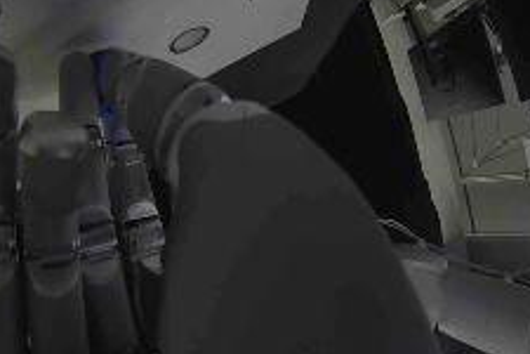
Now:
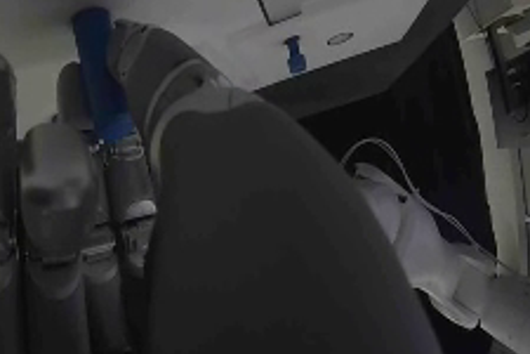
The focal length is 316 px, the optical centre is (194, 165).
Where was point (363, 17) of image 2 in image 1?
out of view
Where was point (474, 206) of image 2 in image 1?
[412, 186]
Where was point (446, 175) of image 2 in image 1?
[379, 161]
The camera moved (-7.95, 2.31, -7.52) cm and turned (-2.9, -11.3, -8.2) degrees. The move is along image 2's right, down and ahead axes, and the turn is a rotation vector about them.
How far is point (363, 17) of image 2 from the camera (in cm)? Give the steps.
Match in image 1: out of view, so can't triangulate
Depth by eye ≈ 19.8 cm
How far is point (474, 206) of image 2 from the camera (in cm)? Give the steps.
Match in image 1: (412, 186)
Lens distortion: too large to triangulate
Depth by eye ≈ 99.1 cm
